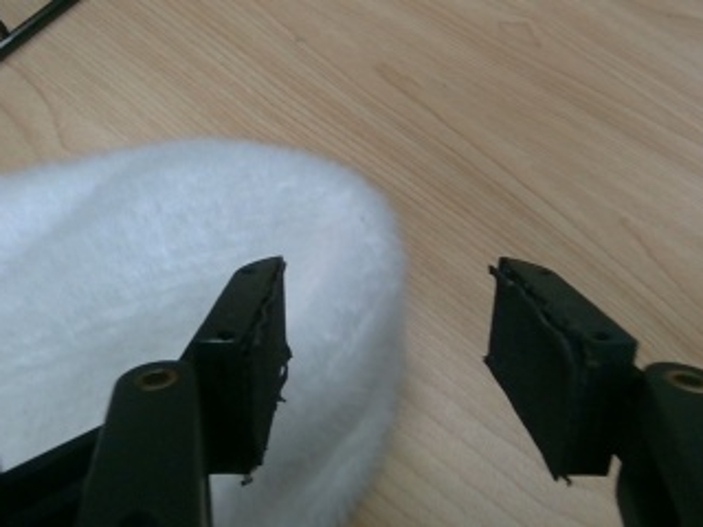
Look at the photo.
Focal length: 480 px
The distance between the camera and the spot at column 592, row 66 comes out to 211 millimetres.
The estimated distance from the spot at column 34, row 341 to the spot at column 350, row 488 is 114 millimetres.
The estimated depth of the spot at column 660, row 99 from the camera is 209 millimetres.
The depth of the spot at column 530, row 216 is 186 millimetres.
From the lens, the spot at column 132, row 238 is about 168 millimetres away.
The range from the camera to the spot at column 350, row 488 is 149 millimetres.
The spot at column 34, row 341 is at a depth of 155 millimetres.
